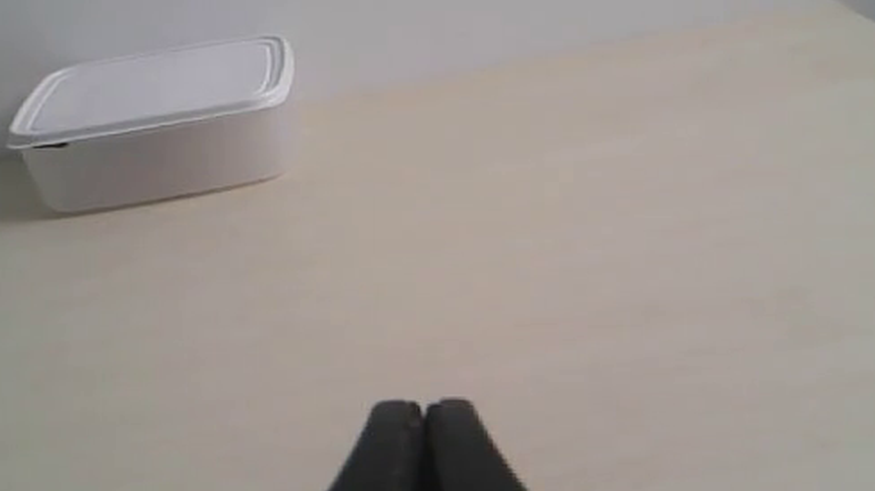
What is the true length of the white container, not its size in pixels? 0.181 metres
